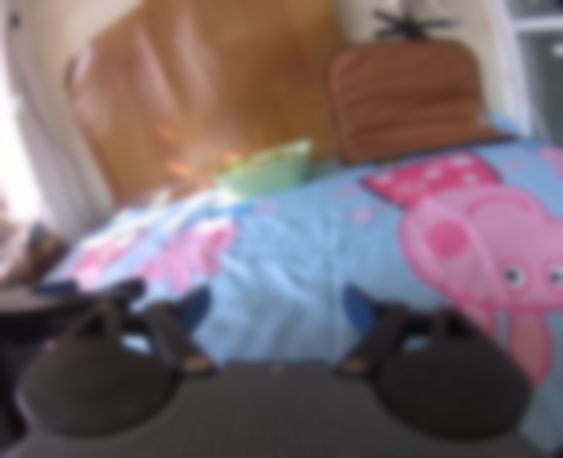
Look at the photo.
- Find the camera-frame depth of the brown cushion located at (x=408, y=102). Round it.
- 47 cm
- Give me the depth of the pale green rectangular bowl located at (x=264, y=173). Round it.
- 41 cm
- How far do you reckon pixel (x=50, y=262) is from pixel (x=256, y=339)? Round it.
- 80 cm
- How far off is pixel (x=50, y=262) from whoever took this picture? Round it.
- 59 cm
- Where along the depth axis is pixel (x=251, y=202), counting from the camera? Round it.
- 43 cm
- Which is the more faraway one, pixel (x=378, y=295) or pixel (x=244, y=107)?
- Pixel (x=244, y=107)
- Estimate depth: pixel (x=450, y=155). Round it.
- 34 cm
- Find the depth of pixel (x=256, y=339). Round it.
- 17 cm
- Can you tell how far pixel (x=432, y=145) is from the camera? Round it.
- 37 cm
